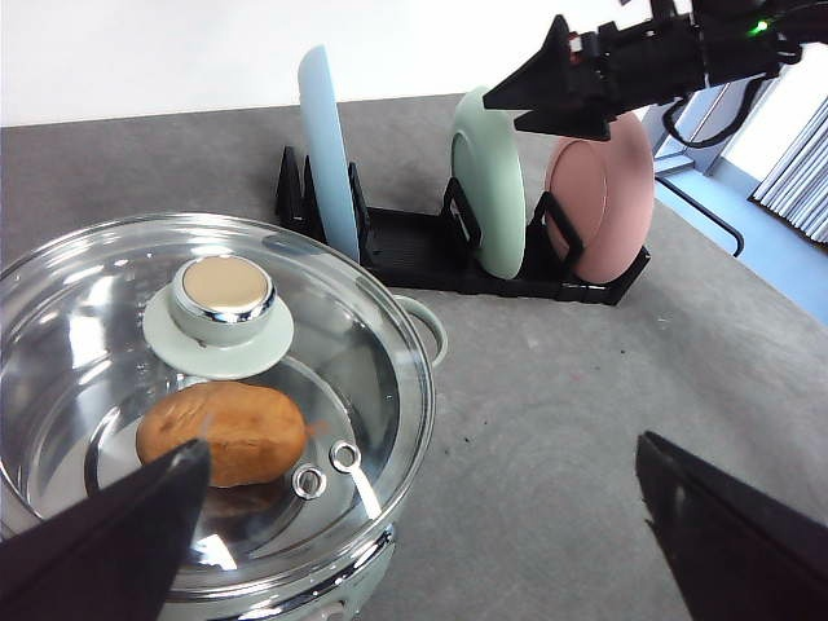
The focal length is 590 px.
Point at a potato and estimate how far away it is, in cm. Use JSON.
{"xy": [251, 426], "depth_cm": 34.1}
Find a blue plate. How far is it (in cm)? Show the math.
Position in the image: (317, 102)
Edge pixels: (311, 158), (344, 152)
Apparent span = √((344 − 311)² + (158 − 152)²) = 34 px
True span ≈ 2.8 cm
Distance from the camera = focal length × true span ÷ apparent span = 590 × 2.8 ÷ 34 = 48.6 cm
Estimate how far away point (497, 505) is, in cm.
47.1
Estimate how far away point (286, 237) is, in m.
0.408
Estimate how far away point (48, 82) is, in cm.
61.9
